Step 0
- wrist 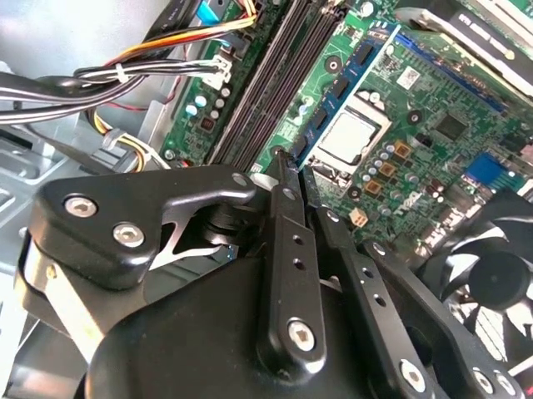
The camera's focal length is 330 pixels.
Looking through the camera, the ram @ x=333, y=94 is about 16.3 cm away.
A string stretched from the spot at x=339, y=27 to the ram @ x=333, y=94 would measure 8.1 cm.
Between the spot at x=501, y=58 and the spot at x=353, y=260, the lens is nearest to the spot at x=353, y=260.
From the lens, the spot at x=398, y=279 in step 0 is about 10.8 cm away.
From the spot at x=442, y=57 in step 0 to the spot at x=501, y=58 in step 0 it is 3.7 cm.
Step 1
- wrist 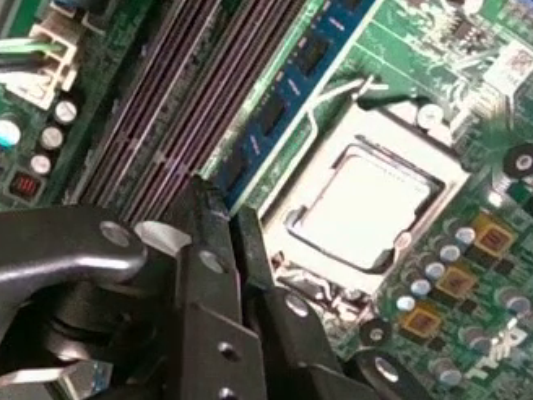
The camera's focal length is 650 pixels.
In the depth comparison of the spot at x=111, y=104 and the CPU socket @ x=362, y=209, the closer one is the spot at x=111, y=104.
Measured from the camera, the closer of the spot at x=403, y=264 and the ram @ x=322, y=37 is the ram @ x=322, y=37.
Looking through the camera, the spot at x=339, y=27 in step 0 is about 21.6 cm away.
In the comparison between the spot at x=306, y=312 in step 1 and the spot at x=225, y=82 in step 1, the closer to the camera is the spot at x=306, y=312 in step 1.
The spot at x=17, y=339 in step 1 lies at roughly 10.3 cm from the camera.
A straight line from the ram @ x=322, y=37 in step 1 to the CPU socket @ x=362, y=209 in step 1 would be 6.2 cm long.
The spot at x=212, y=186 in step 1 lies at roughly 17.5 cm from the camera.
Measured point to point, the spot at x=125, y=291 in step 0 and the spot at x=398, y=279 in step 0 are 8.3 cm apart.
